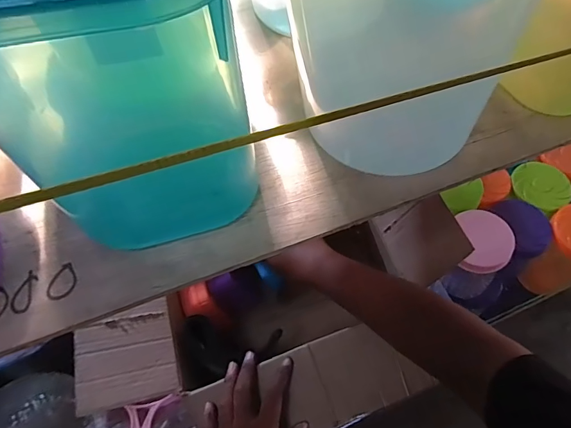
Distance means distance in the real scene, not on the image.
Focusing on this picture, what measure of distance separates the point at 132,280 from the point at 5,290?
68mm

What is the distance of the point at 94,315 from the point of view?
0.801 ft

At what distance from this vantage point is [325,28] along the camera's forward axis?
1.161ft

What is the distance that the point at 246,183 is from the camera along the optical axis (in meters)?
0.28

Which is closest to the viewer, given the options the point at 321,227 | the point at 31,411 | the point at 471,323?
the point at 321,227

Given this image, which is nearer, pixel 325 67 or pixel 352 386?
pixel 325 67

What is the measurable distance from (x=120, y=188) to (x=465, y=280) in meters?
0.59

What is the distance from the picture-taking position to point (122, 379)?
0.50 m

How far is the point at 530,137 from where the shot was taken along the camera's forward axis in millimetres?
289

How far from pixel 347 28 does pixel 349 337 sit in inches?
13.60

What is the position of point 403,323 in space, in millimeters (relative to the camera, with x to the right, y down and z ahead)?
(126, 116, 412)

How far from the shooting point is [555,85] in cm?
31.3

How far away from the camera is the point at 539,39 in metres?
0.37

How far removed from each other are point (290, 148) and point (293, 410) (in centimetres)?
33.2

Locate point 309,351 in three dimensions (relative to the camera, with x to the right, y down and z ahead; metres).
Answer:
(0.032, 0.167, 0.488)

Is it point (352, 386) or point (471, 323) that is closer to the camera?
point (471, 323)

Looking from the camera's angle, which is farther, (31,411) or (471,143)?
(31,411)

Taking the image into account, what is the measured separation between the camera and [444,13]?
1.026 ft

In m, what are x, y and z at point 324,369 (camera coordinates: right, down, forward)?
(0.050, 0.189, 0.486)

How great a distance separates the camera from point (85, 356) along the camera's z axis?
0.49 m

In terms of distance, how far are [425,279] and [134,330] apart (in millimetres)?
360

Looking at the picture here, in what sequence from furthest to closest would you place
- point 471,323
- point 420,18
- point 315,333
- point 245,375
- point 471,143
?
1. point 315,333
2. point 245,375
3. point 471,323
4. point 420,18
5. point 471,143

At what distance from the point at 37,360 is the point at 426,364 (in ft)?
2.13
